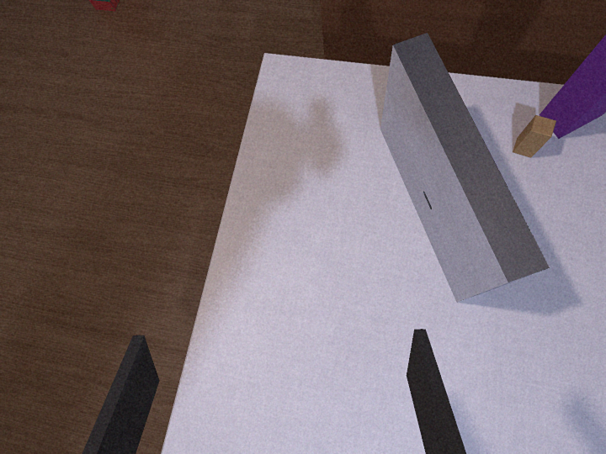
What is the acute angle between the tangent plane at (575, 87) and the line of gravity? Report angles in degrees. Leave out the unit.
0

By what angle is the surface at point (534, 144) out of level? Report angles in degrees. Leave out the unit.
90

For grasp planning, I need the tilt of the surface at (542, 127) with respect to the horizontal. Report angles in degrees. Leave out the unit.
0

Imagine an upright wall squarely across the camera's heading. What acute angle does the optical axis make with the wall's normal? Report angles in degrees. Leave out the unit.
73

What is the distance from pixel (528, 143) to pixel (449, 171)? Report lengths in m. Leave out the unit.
0.171

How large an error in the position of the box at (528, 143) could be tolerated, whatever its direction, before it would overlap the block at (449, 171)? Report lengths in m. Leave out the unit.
0.093

